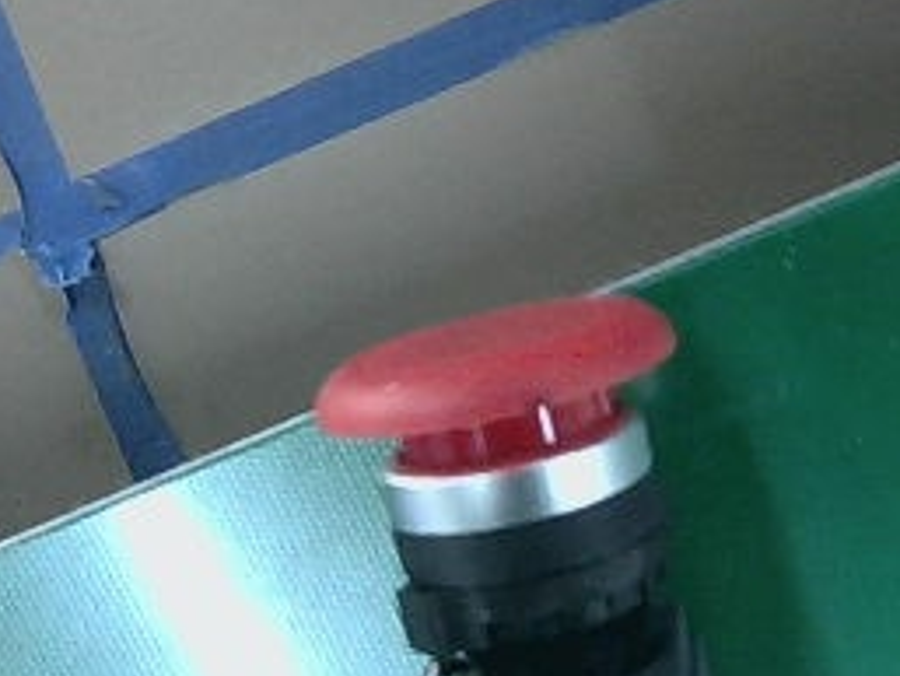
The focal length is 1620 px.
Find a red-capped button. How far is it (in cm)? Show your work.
Position in the image: (492, 390)
Edge pixels: (331, 430), (674, 344)
Span in the image = √((674 - 331)² + (430 - 344)²) = 354 px
Actual span ≈ 4.0 cm
Distance from the camera = focal length · actual span / span in the image = 1620 · 4.0 / 354 = 18.3 cm
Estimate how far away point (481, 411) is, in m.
0.172
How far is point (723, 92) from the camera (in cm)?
25.7
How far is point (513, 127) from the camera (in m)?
0.260
